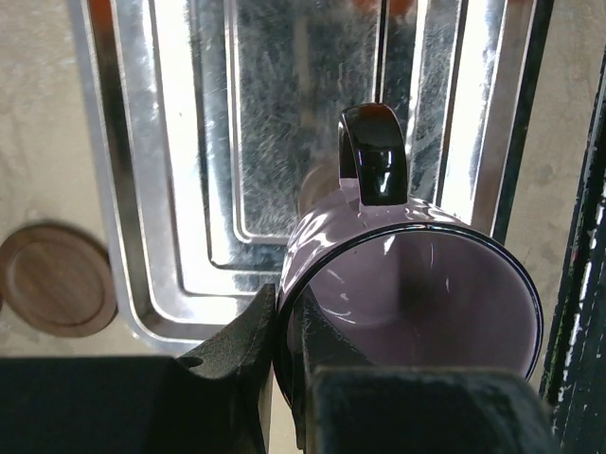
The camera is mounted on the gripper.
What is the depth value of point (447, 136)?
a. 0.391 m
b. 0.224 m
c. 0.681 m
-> b
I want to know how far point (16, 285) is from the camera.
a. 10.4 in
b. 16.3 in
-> a
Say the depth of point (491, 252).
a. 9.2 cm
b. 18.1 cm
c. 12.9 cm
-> c
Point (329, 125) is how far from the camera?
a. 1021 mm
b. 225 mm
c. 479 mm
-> b
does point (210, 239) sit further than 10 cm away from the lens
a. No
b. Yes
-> b
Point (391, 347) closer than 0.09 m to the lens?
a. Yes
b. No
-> b
